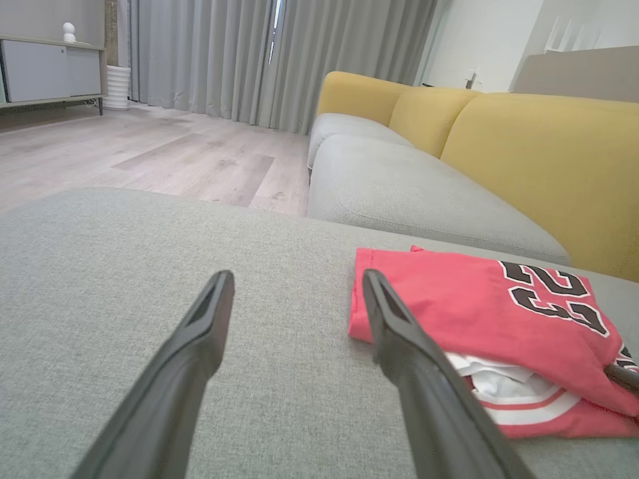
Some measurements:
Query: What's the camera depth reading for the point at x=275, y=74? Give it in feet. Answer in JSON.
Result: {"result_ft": 11.1}
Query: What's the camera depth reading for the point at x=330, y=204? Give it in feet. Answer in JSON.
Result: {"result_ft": 2.5}
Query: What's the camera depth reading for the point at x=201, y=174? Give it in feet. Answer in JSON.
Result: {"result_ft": 5.6}
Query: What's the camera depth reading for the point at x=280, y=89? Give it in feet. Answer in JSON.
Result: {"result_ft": 11.3}
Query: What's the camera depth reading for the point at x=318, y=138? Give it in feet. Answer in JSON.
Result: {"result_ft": 6.0}
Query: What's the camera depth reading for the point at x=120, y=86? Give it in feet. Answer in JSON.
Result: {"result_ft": 8.9}
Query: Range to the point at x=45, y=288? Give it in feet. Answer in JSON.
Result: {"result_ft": 0.8}
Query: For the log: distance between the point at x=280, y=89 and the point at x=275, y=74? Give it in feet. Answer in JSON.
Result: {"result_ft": 0.5}
